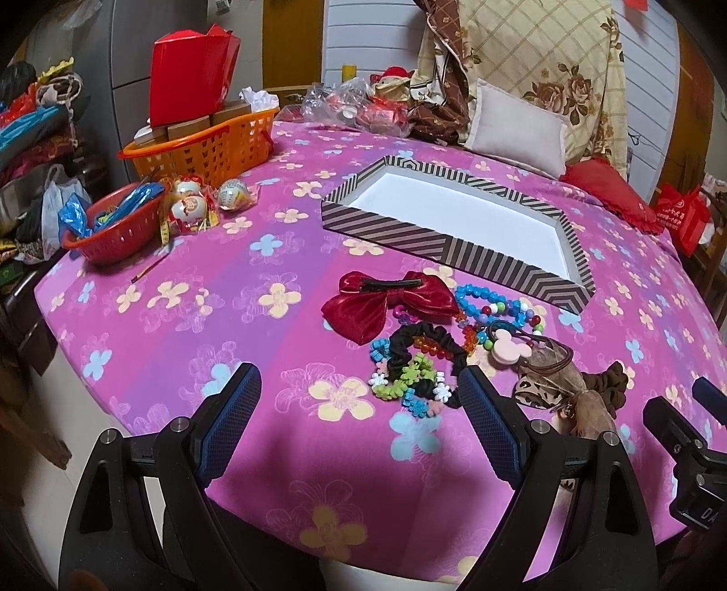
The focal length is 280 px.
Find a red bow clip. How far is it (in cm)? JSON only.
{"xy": [386, 300], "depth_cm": 23.2}
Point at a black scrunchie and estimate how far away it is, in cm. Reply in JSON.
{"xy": [423, 359], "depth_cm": 18.5}
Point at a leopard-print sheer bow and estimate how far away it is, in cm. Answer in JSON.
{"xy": [545, 387], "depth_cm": 17.7}
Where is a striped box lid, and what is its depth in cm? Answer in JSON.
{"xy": [509, 262], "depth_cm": 25.0}
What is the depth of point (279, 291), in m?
0.252
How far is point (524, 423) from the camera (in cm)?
7.1
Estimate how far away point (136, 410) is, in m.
0.152
